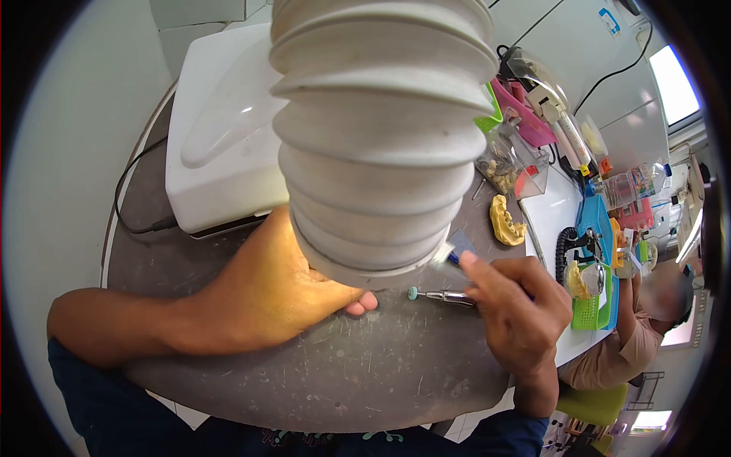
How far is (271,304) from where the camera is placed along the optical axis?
10.9cm

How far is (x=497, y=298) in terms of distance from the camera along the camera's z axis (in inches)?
5.15

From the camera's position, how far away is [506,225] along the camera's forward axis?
0.235 m

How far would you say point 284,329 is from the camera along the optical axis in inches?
4.34

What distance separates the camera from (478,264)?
0.146 m

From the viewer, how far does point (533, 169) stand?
0.240 m

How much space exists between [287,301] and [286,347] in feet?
0.270

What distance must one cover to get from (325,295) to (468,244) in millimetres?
177

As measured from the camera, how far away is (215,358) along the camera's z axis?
147 mm

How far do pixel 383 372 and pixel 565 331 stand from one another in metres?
0.379

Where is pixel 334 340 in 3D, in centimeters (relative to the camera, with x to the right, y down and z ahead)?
(-2.4, 8.5, 18.1)

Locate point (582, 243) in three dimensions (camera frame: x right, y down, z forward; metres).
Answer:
(0.386, 0.009, 0.274)

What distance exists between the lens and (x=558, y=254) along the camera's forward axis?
11.59 inches

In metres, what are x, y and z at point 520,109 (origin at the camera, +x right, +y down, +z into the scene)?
(0.260, -0.213, 0.276)

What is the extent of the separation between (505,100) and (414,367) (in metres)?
0.391

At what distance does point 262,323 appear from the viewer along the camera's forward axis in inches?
4.14
